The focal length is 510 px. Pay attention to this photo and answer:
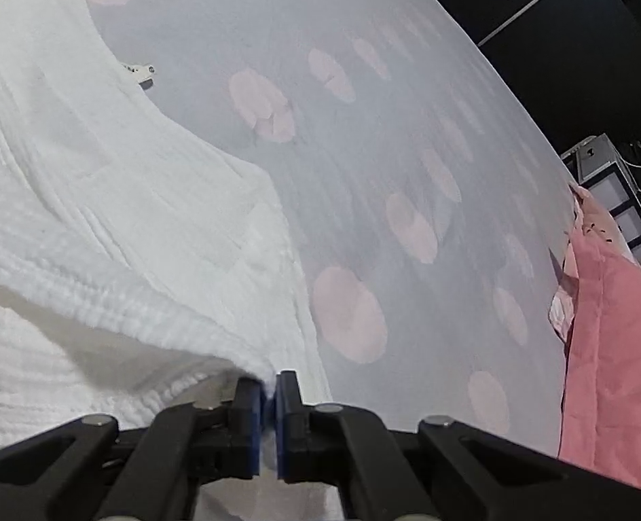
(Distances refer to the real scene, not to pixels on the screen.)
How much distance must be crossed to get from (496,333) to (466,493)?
0.459 m

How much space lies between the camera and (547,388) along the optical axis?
53.2 centimetres

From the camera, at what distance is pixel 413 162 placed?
54.5 centimetres

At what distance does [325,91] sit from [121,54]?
22.3 centimetres

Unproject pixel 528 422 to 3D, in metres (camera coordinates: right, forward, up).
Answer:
(0.212, 0.464, -0.160)

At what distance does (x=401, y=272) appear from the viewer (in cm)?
41.7

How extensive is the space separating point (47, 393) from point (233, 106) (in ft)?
0.889

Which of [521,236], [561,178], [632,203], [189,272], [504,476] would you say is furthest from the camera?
[632,203]

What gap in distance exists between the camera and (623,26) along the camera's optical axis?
5.605 feet

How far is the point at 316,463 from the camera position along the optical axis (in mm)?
90

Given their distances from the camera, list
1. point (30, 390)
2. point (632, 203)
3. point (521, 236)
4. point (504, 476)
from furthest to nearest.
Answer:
1. point (632, 203)
2. point (521, 236)
3. point (30, 390)
4. point (504, 476)

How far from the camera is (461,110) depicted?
78.8 centimetres

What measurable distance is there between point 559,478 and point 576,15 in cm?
227.6

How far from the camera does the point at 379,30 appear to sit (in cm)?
70.9

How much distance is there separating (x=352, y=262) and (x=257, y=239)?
0.091 metres

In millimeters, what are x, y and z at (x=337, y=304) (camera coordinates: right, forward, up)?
(11, 340, -29)

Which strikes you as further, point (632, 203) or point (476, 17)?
point (476, 17)

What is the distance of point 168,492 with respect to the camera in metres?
0.062

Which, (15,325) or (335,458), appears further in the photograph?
(15,325)

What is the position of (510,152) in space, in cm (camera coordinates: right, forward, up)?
(35.5, 88.5, 19.8)

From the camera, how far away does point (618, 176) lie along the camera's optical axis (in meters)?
1.371

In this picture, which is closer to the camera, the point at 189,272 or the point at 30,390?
the point at 30,390

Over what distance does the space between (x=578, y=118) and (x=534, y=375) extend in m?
1.850
